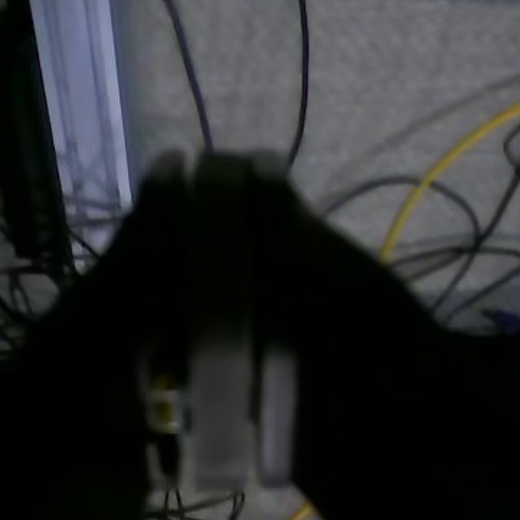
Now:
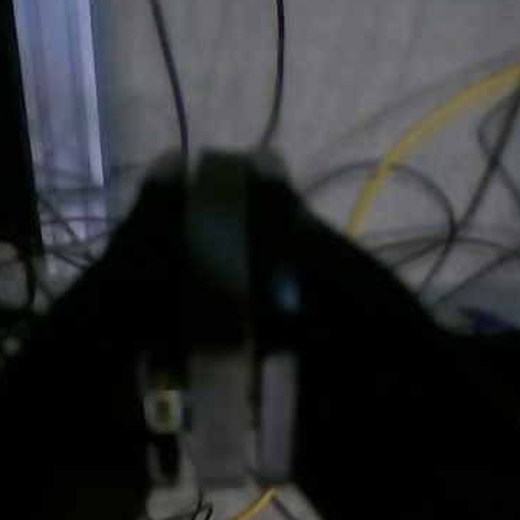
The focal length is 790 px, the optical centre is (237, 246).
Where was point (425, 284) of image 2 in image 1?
[449, 290]
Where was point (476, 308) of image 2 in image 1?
[498, 311]
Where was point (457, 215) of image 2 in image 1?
[481, 225]
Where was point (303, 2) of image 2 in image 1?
[328, 22]
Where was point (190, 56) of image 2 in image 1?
[215, 78]
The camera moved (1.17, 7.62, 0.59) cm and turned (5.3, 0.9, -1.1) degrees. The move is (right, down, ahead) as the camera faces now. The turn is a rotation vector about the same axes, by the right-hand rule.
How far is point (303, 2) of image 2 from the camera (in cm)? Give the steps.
Match in image 1: (328, 22)
Lens distortion: small
Without the rotation = (328, 22) rotated by (-5.3, -0.9, 1.1) degrees = (317, 101)
Parallax in y = 101 - 2 = 99 px
Pixels from centre = 101 - 246 = -145 px
Depth = (focal length * move down - pixels from centre * move ahead) / parallax = (790 * 7.62 - (-145) * 0.59) / 99 = (6019.8 - (-85.55)) / 99 = 6105.35 / 99 = 61.7 cm
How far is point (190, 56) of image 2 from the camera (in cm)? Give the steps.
Match in image 1: (215, 78)
Lens distortion: small
Without the rotation = (215, 78) rotated by (-5.3, -0.9, 1.1) degrees = (205, 153)
Parallax in y = 153 - 56 = 97 px
Pixels from centre = 153 - 246 = -93 px
Depth = (focal length * move down - pixels from centre * move ahead) / parallax = (790 * 7.62 - (-93) * 0.59) / 97 = (6019.8 - (-54.87)) / 97 = 6074.67 / 97 = 62.6 cm
